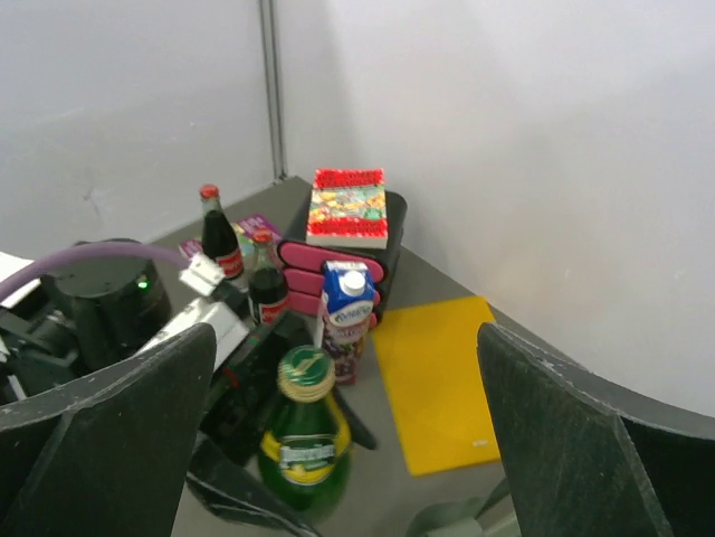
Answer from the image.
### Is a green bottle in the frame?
Yep.

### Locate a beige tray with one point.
Can't see any beige tray.

